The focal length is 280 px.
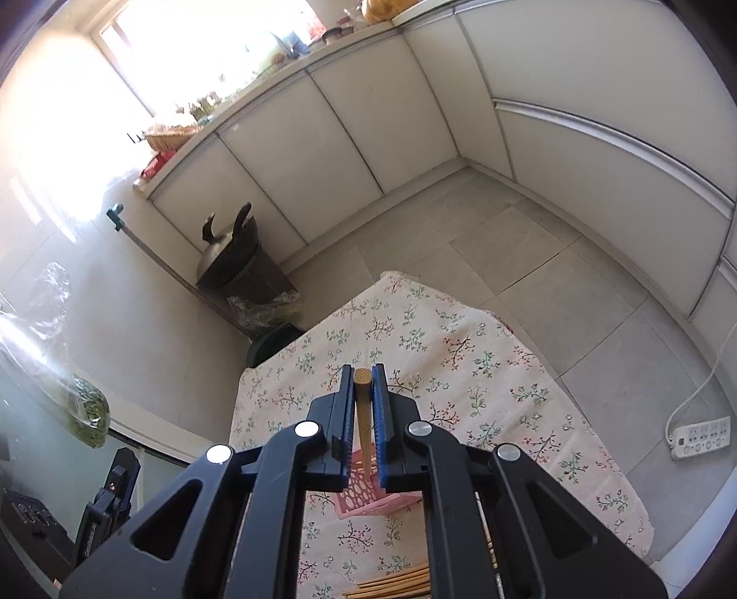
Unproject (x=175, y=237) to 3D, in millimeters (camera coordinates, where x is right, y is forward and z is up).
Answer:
(-778, 965, 275)

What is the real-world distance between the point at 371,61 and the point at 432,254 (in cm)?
77.6

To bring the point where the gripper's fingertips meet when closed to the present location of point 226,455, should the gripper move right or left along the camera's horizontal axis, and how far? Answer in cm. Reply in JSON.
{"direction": "left", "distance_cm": 3.6}

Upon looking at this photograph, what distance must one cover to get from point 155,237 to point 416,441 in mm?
1150

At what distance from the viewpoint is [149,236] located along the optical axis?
32.09 inches

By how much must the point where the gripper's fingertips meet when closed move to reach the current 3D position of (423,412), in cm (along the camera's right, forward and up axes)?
(8.4, 25.0, -11.8)

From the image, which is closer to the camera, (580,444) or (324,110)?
(580,444)

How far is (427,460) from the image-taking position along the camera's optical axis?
6.6cm

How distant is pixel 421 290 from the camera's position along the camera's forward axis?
1.726 ft

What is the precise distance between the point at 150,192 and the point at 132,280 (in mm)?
443

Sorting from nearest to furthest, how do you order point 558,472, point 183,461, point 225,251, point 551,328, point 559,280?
1. point 558,472
2. point 183,461
3. point 551,328
4. point 559,280
5. point 225,251

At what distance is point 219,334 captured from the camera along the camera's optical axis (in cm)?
95.4

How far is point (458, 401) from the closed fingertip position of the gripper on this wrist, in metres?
0.285

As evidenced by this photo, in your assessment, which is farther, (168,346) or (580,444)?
(168,346)

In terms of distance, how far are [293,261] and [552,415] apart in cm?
118.8

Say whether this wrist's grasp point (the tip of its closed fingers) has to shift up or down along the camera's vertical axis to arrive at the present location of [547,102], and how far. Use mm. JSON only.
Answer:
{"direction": "up", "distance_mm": 512}

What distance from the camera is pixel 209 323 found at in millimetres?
930

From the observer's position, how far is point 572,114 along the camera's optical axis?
38.7 cm

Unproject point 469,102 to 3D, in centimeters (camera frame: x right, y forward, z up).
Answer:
(36.1, 73.9, 68.7)

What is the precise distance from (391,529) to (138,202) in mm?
1266

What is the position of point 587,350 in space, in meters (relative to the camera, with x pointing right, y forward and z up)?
(0.523, 0.504, -0.108)

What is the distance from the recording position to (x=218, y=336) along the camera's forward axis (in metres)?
0.939

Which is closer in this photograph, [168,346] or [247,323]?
[168,346]

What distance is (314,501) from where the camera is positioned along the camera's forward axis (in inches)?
14.22

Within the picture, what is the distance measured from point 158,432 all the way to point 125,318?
356mm

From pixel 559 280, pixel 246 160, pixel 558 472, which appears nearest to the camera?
pixel 558 472

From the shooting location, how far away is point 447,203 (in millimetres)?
1074
